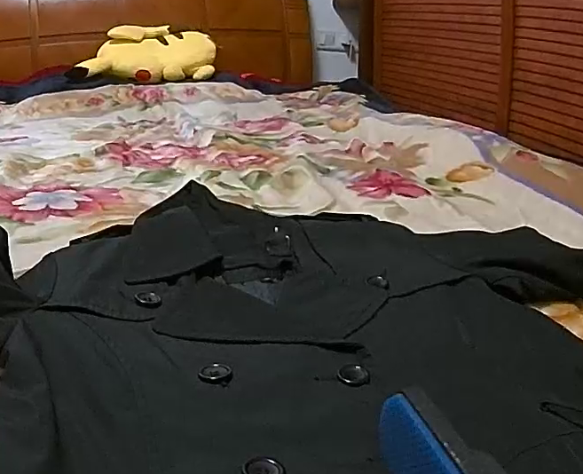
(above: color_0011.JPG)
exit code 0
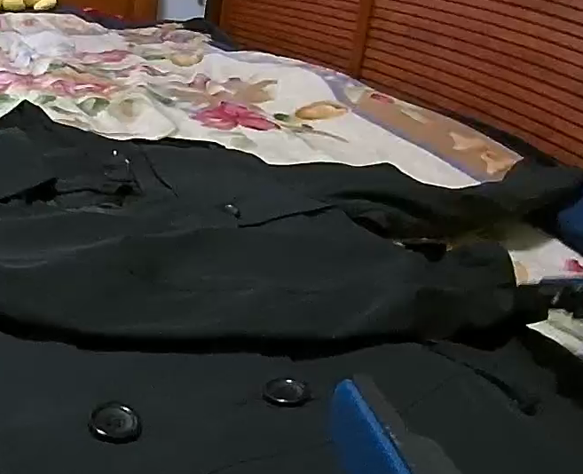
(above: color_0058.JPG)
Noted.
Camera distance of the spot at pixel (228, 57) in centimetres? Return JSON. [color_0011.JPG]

{"estimate_cm": 183.8}

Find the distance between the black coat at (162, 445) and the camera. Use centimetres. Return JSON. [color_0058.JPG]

{"estimate_cm": 22.1}

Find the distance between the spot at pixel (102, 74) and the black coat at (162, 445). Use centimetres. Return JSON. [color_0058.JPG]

{"estimate_cm": 84.8}

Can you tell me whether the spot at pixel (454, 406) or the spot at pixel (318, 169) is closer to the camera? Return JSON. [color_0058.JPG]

{"estimate": "spot at pixel (454, 406)"}

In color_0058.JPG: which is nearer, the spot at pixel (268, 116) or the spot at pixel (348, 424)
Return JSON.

{"estimate": "spot at pixel (348, 424)"}

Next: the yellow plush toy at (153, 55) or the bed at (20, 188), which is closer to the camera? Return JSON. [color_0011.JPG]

{"estimate": "bed"}

